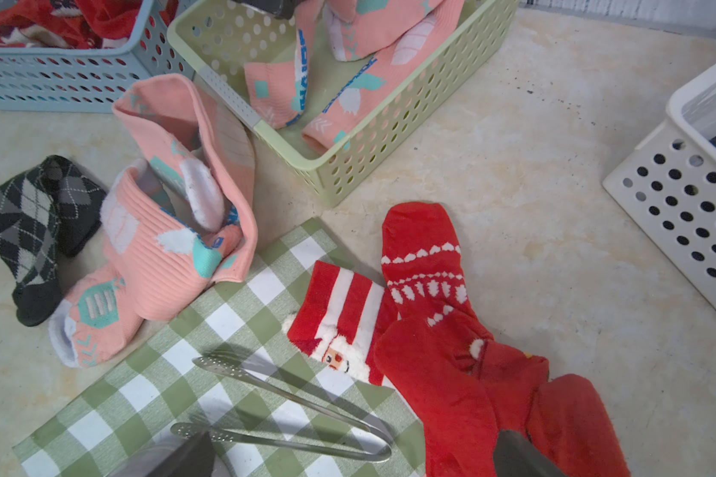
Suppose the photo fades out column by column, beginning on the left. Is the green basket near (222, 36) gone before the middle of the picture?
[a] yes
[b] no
[a]
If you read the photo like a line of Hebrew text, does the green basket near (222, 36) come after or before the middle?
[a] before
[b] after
[b]
